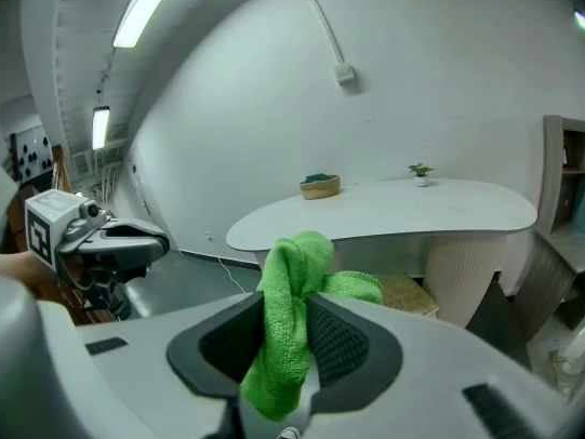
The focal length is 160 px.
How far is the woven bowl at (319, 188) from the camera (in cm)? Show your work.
Real size ~ 19.9 cm
Edges: (302, 193), (340, 184)
Size in pixels = sqrt((340 - 302)**2 + (193 - 184)**2) = 39 px
Depth = focal length * real size / size in pixels = 160 * 19.9 / 39 = 81.6 cm
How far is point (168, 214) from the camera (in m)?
2.321
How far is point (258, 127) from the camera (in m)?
1.003
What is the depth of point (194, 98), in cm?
116.4
